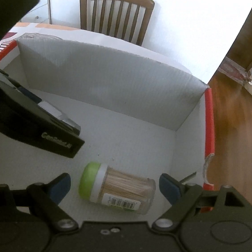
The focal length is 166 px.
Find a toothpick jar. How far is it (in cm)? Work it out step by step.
Pixel: (116, 189)
Edges: (80, 178), (153, 198)
Size in the image = √((153 - 80)² + (198 - 178)²) = 76 px
Real size ≈ 8.3 cm
Depth = focal length · real size / size in the image = 166 · 8.3 / 76 = 18.1 cm
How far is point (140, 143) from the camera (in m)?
0.248
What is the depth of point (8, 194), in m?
0.071
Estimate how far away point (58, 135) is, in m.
0.109
